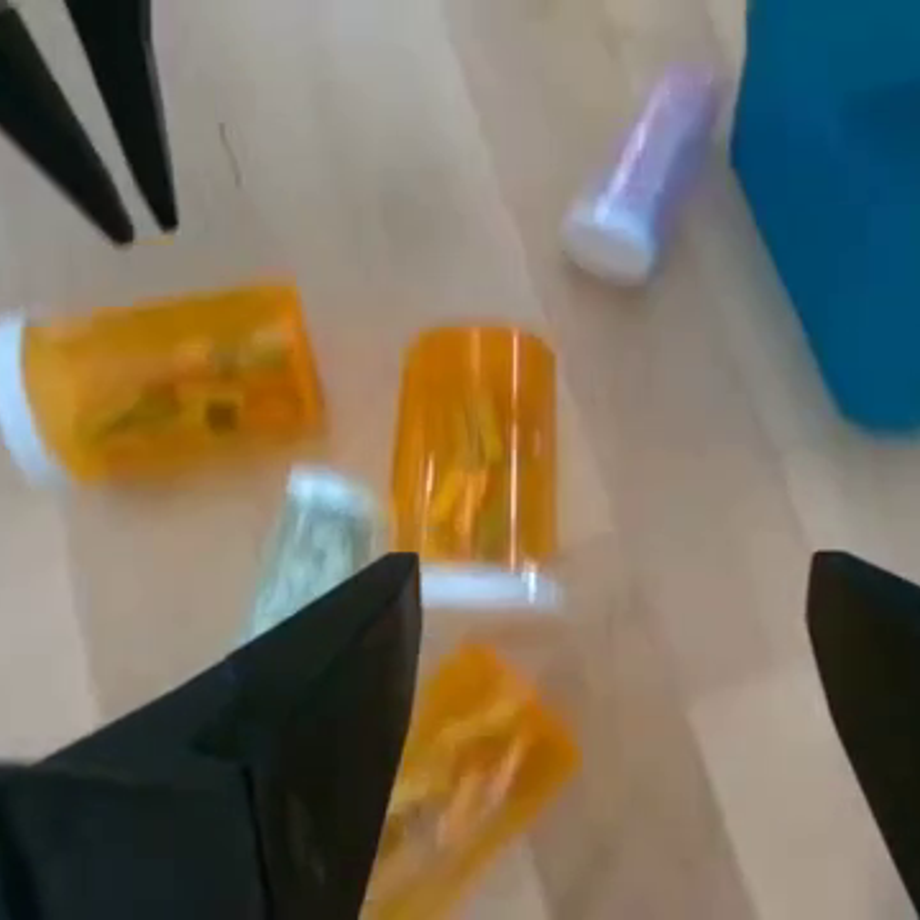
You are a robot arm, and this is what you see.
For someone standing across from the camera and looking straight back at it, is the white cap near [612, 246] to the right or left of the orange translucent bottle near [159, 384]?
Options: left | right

left

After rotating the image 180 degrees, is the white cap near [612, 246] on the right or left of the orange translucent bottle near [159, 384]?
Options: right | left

left

